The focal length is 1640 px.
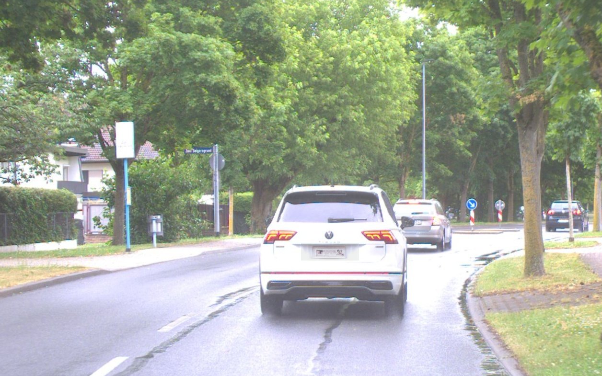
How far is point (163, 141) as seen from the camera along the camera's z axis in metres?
48.4

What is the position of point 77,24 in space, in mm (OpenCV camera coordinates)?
(-4282, -3114, 31604)

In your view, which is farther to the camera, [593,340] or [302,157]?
[302,157]

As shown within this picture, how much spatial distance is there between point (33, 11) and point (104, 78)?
57.9 feet

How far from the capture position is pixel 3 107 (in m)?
41.2

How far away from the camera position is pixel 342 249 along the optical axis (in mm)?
19464

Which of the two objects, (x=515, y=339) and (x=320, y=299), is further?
(x=320, y=299)

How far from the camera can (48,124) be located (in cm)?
4085

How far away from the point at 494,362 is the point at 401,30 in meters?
62.7

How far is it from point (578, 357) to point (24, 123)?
29.0 meters

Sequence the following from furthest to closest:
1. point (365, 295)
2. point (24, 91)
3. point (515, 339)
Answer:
point (24, 91)
point (365, 295)
point (515, 339)

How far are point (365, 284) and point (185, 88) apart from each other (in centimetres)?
2670

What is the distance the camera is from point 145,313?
71.1ft

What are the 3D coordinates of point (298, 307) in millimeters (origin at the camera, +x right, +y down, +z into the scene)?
(-26, 1464, 20238)

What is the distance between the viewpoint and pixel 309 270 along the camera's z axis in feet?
64.3

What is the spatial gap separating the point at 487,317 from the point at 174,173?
32.0m

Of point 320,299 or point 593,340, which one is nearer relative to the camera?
point 593,340

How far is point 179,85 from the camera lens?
45.6 metres

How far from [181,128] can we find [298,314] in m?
32.2

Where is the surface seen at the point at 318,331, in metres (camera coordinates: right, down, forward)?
(0.21, 1.69, 19.39)

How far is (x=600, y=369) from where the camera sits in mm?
13563

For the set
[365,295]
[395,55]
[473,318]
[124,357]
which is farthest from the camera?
[395,55]

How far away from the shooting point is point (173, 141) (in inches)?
1906
